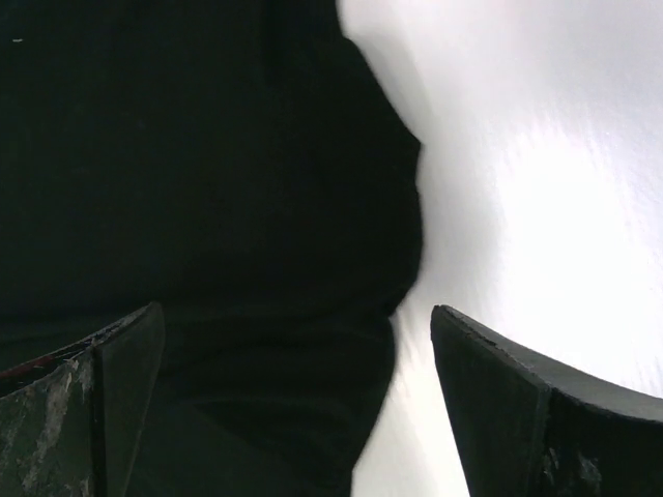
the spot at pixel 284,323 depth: 22.9 cm
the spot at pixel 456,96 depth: 19.2 cm
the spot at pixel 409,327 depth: 21.2 cm
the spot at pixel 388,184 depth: 20.5 cm
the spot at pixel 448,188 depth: 19.8 cm
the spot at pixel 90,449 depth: 9.3 cm
